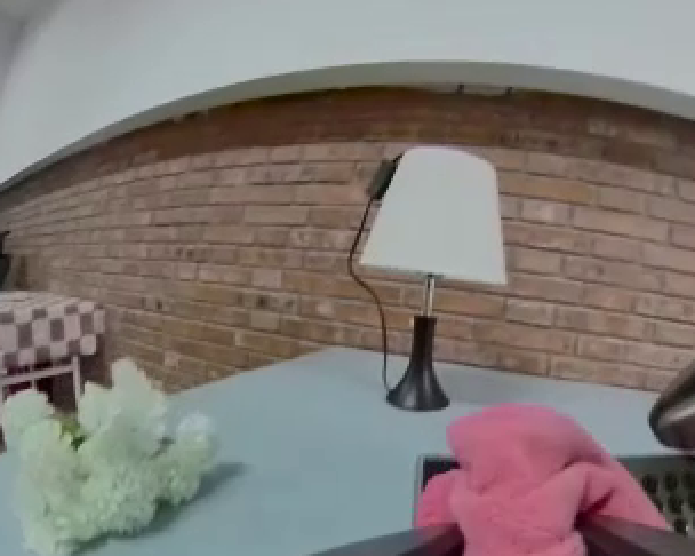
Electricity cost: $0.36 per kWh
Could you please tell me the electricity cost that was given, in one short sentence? The electricity cost given is $0.36 per kWh.
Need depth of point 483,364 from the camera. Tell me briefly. Around 728 millimetres.
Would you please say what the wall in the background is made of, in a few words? Reddish-brown brick
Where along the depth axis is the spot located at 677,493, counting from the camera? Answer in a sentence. The depth is 87 millimetres.
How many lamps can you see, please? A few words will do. Just one lamp
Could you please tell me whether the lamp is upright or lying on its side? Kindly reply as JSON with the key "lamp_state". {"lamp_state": "upright"}
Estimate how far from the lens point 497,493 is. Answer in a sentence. Point 497,493 sits about 72 millimetres away.
